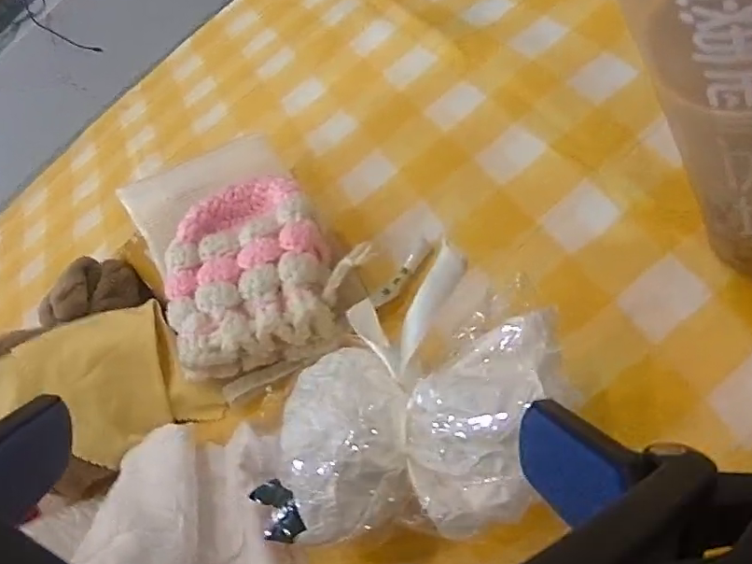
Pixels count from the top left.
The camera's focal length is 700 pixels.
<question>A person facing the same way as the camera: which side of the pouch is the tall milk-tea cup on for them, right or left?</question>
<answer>right</answer>
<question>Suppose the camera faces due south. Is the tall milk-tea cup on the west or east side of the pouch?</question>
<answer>west</answer>
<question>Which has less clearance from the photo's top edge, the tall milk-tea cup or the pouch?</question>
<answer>the tall milk-tea cup</answer>
